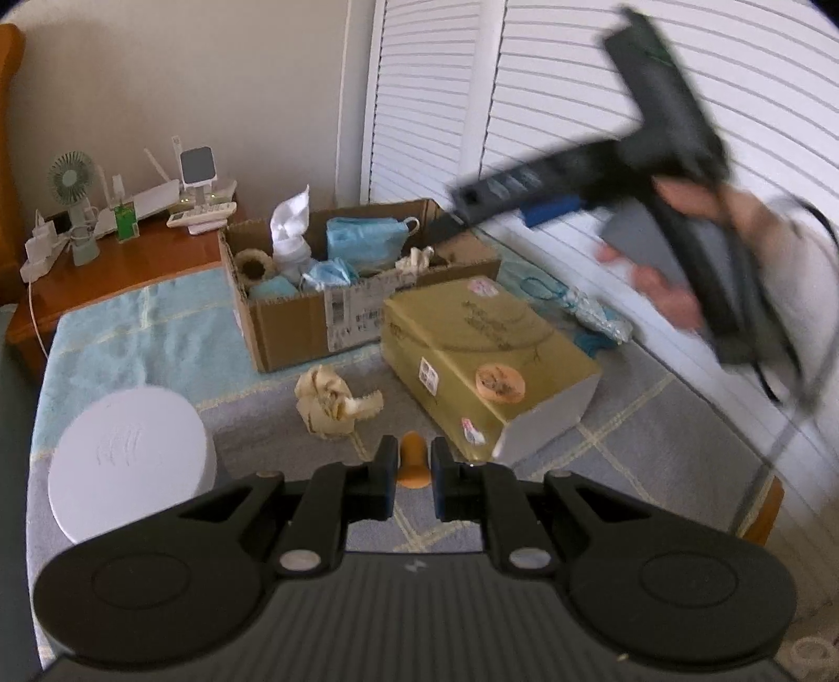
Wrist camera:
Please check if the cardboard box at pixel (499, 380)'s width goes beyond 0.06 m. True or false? True
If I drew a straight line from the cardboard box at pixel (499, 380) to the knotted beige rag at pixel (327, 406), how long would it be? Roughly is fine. 0.11 m
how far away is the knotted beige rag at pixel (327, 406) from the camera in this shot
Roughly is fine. 0.24 m
